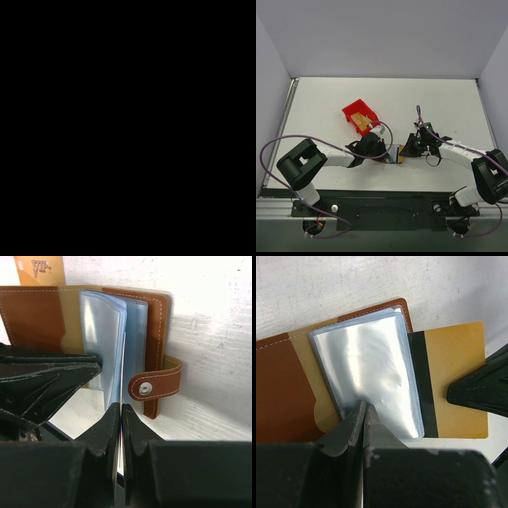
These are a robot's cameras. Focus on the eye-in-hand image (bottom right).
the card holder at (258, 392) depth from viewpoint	10.1 centimeters
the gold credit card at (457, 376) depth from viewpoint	14.2 centimeters
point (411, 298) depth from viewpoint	17.2 centimeters
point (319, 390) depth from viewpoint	13.6 centimeters
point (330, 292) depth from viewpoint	13.5 centimeters
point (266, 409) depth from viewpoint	10.4 centimeters
